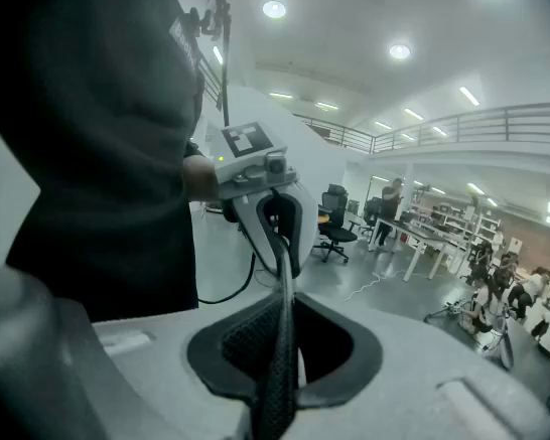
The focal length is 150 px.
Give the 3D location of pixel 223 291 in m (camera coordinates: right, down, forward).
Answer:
(-0.476, 0.647, 1.289)

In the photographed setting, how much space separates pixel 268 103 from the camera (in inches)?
124.16

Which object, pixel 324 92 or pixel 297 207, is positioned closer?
pixel 297 207

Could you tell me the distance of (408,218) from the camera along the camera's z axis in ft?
6.15

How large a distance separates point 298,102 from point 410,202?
647.3cm

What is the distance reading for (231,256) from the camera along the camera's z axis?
1.87 metres

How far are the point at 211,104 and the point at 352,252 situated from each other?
4391 millimetres

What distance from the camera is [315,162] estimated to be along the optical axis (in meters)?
3.68

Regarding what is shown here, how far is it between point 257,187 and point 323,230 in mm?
1990

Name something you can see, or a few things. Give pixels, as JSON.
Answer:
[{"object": "dust bag", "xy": [287, 284]}]

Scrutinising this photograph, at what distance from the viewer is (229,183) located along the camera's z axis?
18.3 centimetres

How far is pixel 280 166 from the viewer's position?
0.17 meters

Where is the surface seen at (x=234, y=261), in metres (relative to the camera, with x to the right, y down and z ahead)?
(-0.489, 0.492, 1.770)

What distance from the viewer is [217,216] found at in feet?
10.45

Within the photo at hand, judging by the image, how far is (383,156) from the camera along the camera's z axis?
399.6cm

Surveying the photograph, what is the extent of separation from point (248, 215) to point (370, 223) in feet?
12.83

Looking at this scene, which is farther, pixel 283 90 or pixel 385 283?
pixel 283 90

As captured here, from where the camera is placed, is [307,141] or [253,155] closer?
[253,155]
